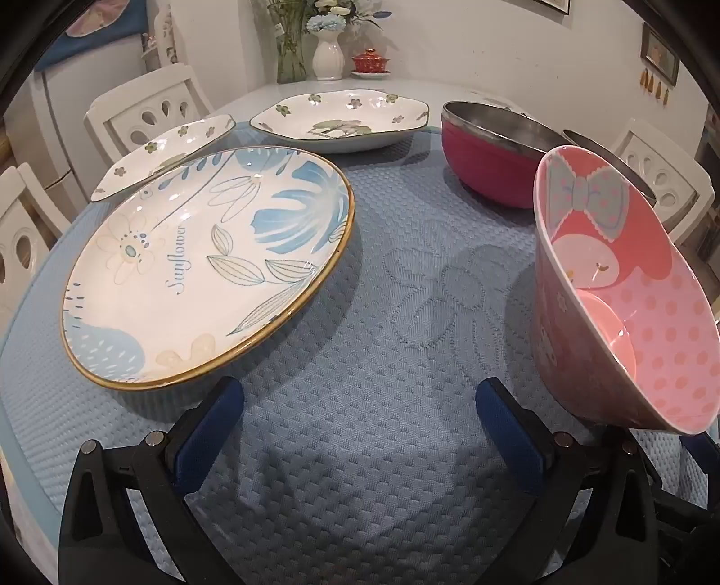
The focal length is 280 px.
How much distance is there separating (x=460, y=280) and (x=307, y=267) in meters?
0.080

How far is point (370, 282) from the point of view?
0.457ft

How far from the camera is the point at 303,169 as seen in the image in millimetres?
170

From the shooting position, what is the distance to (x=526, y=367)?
11.0 cm

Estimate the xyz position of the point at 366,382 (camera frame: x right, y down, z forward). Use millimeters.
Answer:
(4, 34, 109)

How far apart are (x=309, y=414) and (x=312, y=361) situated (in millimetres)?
23

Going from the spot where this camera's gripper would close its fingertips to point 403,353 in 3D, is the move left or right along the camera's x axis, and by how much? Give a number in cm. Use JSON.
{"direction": "right", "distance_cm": 2.0}

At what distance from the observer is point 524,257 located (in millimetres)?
153

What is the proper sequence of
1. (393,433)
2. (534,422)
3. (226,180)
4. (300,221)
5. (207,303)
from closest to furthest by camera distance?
(534,422) < (393,433) < (207,303) < (300,221) < (226,180)

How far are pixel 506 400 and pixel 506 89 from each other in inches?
37.64

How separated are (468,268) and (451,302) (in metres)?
0.028

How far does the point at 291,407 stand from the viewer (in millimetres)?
102

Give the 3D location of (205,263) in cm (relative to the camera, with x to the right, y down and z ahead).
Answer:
(-8.8, -2.1, 14.3)

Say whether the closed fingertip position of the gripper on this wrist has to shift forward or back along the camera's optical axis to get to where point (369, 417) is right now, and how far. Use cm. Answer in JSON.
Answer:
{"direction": "back", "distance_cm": 3.0}

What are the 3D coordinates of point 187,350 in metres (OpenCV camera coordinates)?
(-0.077, 0.023, 0.107)

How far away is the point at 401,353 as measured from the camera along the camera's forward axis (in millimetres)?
117

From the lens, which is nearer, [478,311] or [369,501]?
[369,501]

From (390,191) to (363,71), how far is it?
675 mm

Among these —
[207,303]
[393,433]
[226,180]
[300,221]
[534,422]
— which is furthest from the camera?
[226,180]

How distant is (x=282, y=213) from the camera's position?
16.3cm

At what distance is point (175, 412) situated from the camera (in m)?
0.097

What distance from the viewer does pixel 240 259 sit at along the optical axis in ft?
0.471

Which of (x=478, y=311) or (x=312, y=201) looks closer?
(x=478, y=311)

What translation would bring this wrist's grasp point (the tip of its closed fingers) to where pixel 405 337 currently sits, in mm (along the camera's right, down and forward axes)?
(22, -18, -9)

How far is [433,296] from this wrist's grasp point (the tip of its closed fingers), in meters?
0.053

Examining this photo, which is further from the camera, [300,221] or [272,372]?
[300,221]

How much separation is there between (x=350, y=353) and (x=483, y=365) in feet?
0.196
